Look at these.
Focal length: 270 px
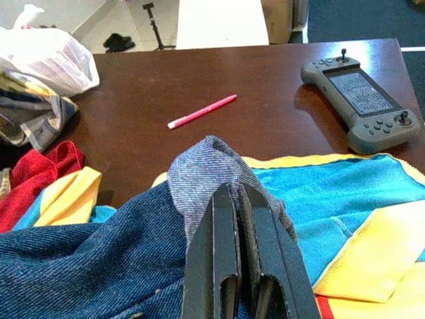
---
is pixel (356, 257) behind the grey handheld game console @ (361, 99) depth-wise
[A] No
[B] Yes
[A] No
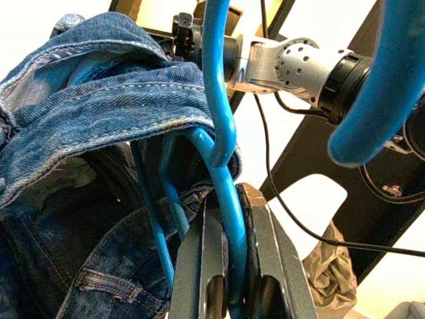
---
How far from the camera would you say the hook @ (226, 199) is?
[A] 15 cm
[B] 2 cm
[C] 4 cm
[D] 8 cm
[D] 8 cm
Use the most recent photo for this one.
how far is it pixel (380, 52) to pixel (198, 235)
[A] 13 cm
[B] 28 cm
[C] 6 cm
[C] 6 cm
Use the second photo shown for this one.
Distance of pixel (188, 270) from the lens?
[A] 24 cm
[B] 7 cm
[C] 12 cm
[B] 7 cm
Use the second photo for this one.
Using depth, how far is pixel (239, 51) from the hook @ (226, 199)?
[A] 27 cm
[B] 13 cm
[A] 27 cm
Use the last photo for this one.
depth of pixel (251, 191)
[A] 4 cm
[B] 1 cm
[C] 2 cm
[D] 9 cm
[D] 9 cm
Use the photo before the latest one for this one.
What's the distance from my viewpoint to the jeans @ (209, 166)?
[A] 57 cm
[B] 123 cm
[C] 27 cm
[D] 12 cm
[D] 12 cm
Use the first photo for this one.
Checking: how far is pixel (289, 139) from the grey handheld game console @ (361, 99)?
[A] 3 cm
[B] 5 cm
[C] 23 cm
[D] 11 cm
[D] 11 cm
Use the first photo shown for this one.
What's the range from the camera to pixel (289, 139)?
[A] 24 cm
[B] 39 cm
[B] 39 cm
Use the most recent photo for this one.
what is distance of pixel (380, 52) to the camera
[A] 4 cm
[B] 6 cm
[B] 6 cm
